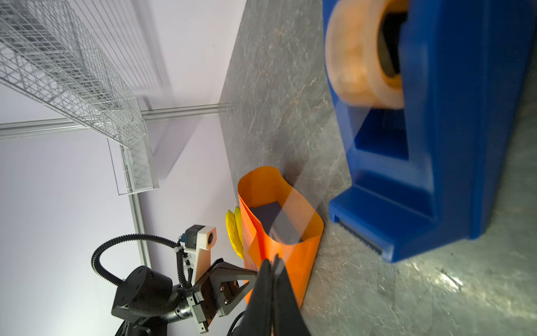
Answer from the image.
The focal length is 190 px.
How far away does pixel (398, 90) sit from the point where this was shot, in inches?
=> 2.8 in
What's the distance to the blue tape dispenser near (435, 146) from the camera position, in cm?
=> 7.2 cm
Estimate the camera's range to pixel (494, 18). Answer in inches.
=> 2.4 in
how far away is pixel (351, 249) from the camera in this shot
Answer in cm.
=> 20.7 cm
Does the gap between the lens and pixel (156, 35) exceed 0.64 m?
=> no
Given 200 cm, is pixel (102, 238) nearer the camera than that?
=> yes
